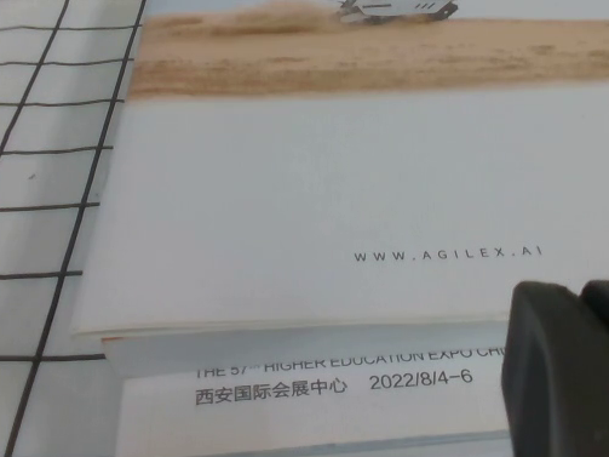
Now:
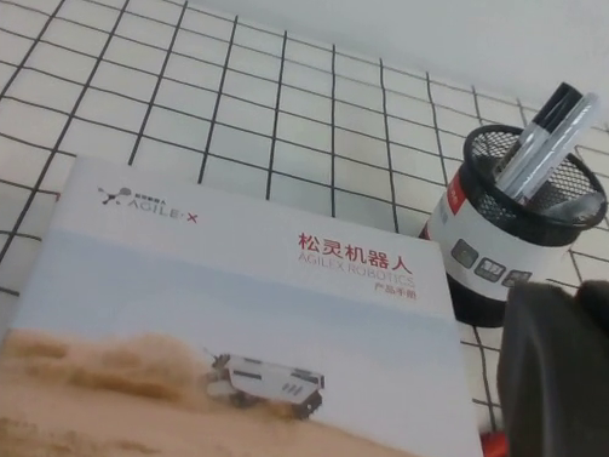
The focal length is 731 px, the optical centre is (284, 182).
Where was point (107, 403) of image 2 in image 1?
[250, 41]
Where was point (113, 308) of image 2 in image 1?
out of view
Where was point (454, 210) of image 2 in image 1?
out of view
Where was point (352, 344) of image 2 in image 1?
out of view
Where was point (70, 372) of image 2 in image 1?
[210, 29]
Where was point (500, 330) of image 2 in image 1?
out of view
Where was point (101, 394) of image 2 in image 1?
[242, 37]
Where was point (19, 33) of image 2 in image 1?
out of view
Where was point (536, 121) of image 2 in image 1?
out of view
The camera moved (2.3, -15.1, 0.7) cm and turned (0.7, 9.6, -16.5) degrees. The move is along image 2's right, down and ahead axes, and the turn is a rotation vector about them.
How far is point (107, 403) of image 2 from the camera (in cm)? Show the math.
Same point in image 1: (250, 41)
Lens distortion: small
Without the rotation = (250, 41) rotated by (-0.7, -9.6, 16.5) degrees = (168, 26)
Parallax in y = 26 − 403 = -377 px
Pixels from centre = 26 − 182 = -156 px
Depth = (focal length × move down − pixels from centre × move ahead) ÷ parallax = (731 × (-15.1) − (-156) × 0.7) ÷ (-377) = (-11038.1 − (-109.2)) ÷ (-377) = -10928.9 ÷ (-377) = 29.0 cm
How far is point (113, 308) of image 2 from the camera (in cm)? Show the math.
Same point in image 1: out of view, so can't triangulate
Estimated depth ≈ 32.7 cm
